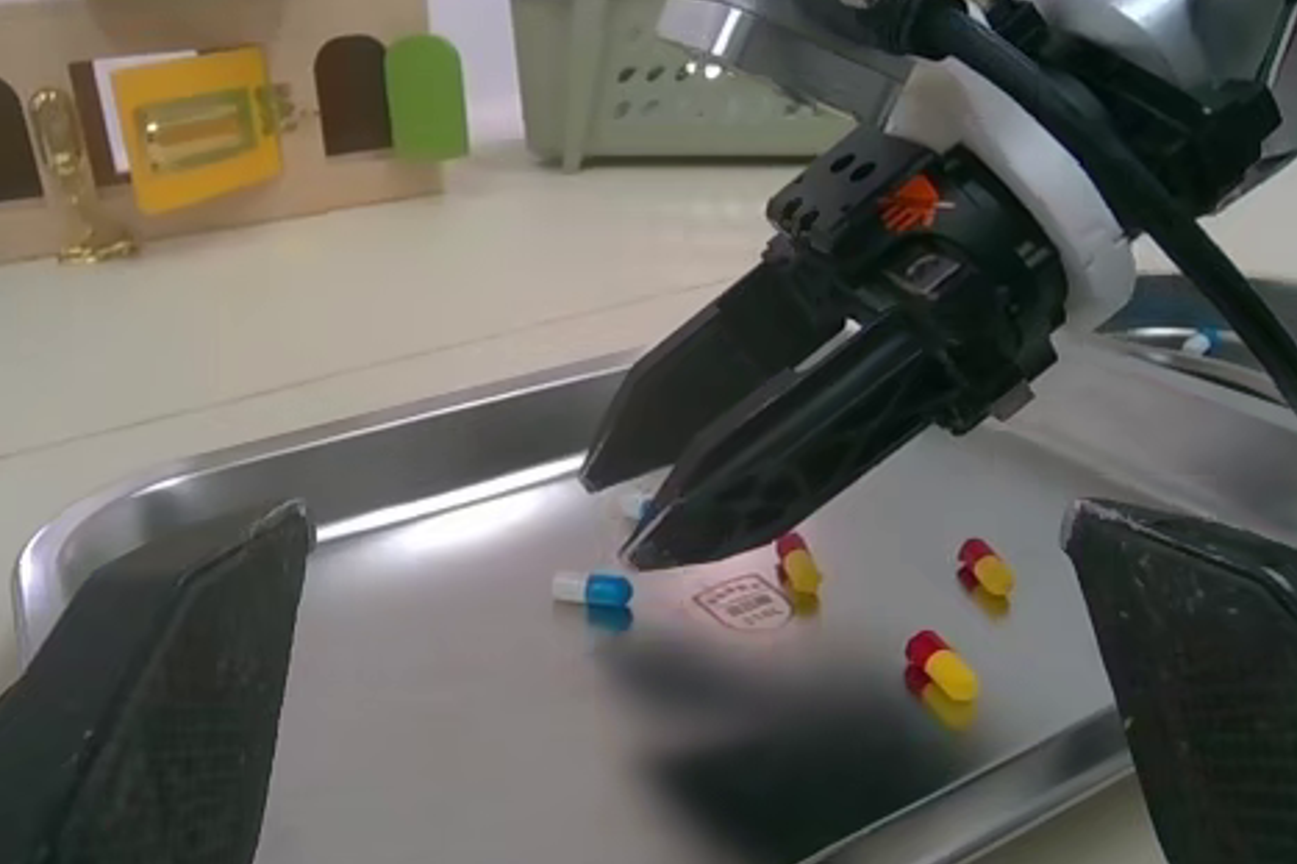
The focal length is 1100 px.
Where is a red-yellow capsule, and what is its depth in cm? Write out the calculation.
Pixel: (987, 570)
Edge pixels: (960, 547), (1009, 597)
Apparent size = √((1009 - 960)² + (597 - 547)²) = 70 px
Physical size ≈ 1.6 cm
Distance = focal length · physical size / apparent size = 1100 · 1.6 / 70 = 25.1 cm
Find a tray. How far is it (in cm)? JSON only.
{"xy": [604, 790], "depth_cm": 20.8}
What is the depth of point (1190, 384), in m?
0.307
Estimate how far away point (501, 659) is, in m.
0.248
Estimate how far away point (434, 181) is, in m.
0.723
